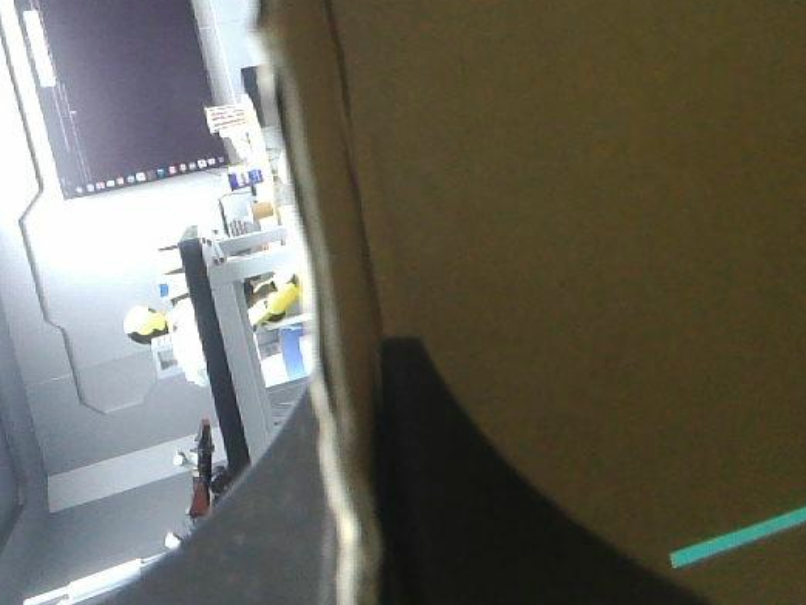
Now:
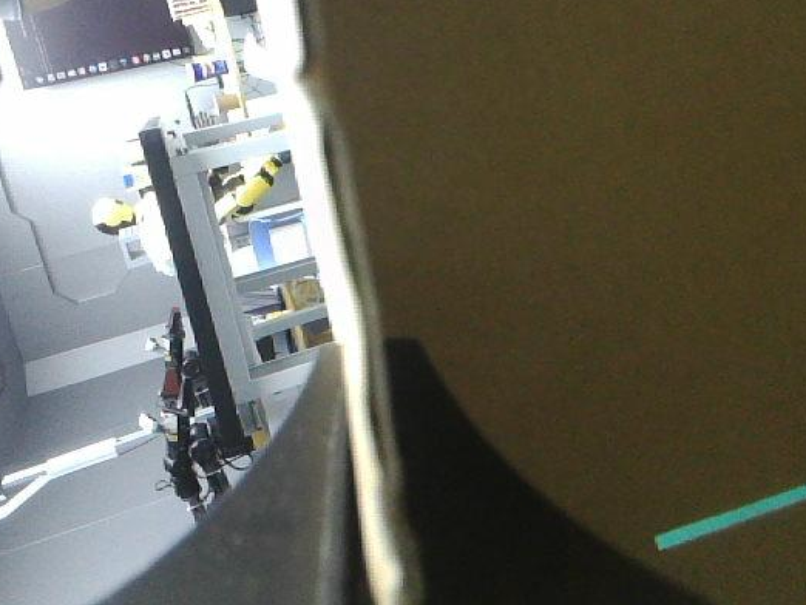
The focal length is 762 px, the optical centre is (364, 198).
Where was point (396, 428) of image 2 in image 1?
on the gripper
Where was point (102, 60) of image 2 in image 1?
[140, 171]
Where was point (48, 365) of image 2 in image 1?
[71, 479]
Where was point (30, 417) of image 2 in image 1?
[51, 536]
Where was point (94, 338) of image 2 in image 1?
[120, 451]
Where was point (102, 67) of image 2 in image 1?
[140, 176]
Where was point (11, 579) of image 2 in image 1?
out of view
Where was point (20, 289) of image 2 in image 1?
[49, 399]
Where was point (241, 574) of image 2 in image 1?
on the gripper
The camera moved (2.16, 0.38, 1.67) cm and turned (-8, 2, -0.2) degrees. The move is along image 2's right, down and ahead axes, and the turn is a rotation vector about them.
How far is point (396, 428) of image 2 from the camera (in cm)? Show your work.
Same point in image 1: it moves with the camera, so can't triangulate
Depth: about 9.0 cm
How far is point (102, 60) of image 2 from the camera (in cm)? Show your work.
Same point in image 1: (140, 171)
Lens distortion: small
Without the rotation = (140, 171) rotated by (8, -2, 0.2) degrees = (107, 61)
Shift in x = 107 - 102 = 5 px, too small to triangulate
Depth: about 424.2 cm
